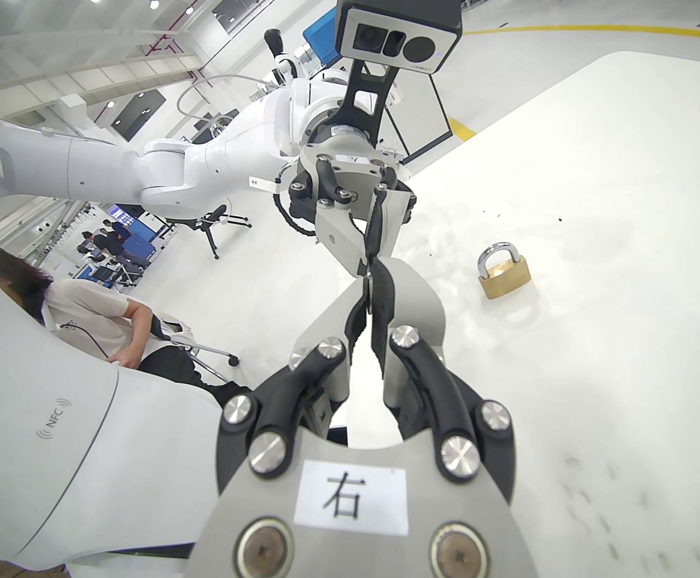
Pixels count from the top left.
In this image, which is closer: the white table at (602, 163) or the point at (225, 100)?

In the depth comparison of the white table at (602, 163) and the point at (225, 100), the closer one is the white table at (602, 163).

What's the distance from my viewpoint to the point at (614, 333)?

As far as I can tell, the point at (614, 333) is 18.4 centimetres from the camera.

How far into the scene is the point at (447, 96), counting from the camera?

As far as I can tell, the point at (447, 96) is 255.3 centimetres from the camera.

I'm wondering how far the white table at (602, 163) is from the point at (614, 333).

distance from the point at (614, 333) to the white table at (602, 163) is roughly 21.2 centimetres

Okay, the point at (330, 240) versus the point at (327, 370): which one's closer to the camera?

Of the point at (330, 240) and the point at (327, 370), the one in front from the camera's view is the point at (327, 370).

